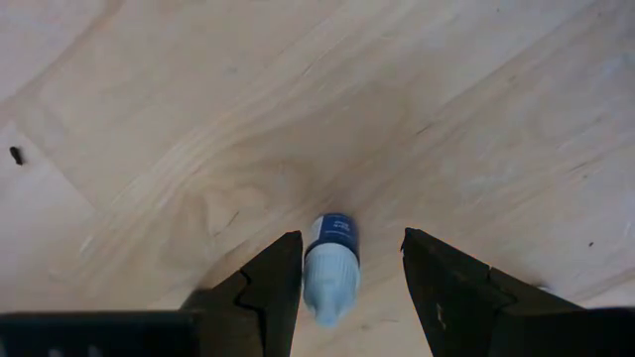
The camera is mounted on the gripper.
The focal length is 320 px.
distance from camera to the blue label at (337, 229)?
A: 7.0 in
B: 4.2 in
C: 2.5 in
B
